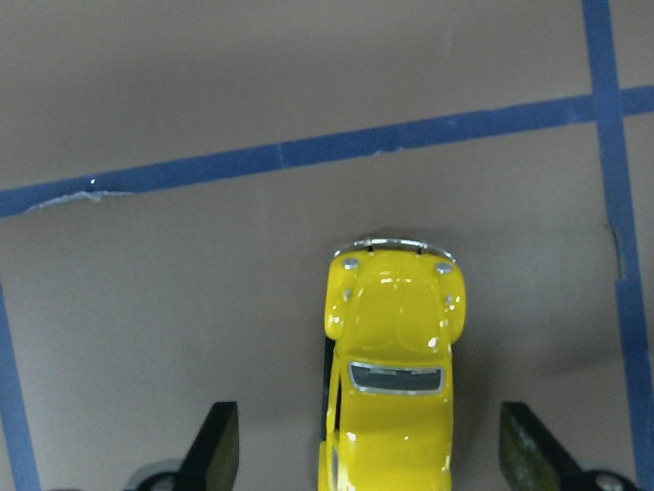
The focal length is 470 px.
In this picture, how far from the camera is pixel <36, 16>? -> 17.8 centimeters
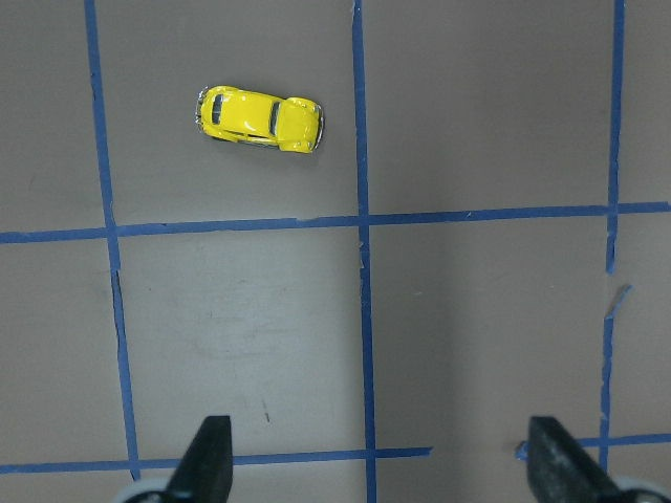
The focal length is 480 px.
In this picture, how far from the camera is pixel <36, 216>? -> 46.1 centimeters
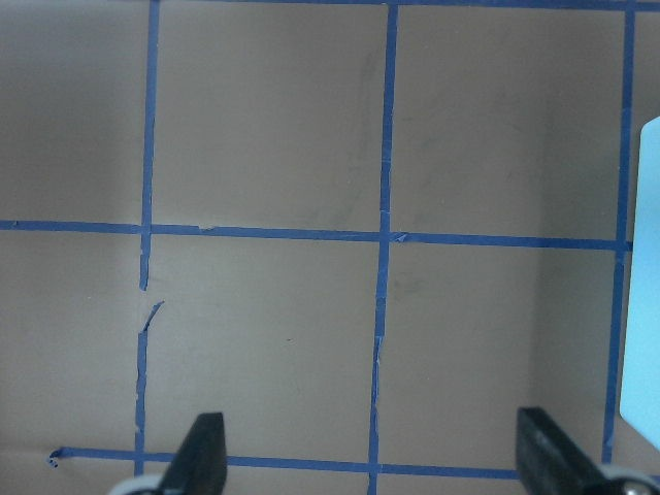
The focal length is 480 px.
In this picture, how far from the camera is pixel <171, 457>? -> 50.1 centimeters
